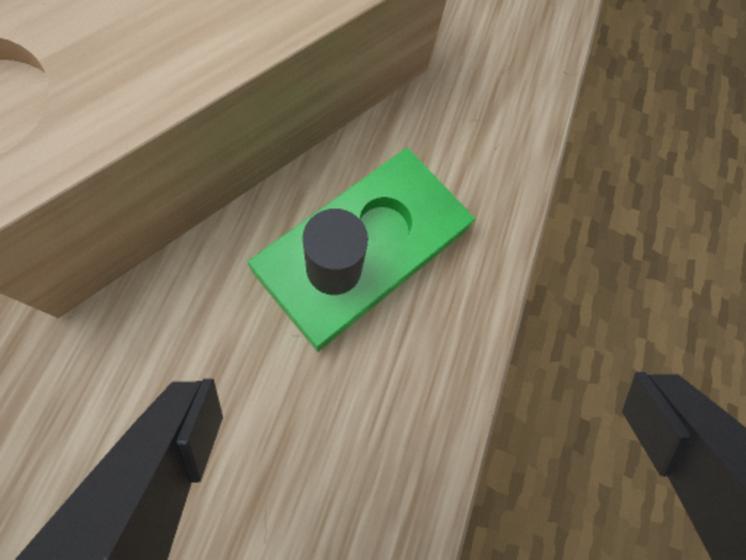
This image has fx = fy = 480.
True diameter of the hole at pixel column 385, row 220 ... 0.023 m
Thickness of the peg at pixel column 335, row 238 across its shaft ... 0.023 m
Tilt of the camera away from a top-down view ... 18 deg
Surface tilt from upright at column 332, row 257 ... 90 deg
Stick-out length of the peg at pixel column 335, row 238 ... 0.032 m
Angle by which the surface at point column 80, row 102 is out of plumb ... 90 deg
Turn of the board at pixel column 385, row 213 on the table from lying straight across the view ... 41 deg
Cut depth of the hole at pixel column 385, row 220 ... 0.010 m
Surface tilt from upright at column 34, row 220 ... 1 deg
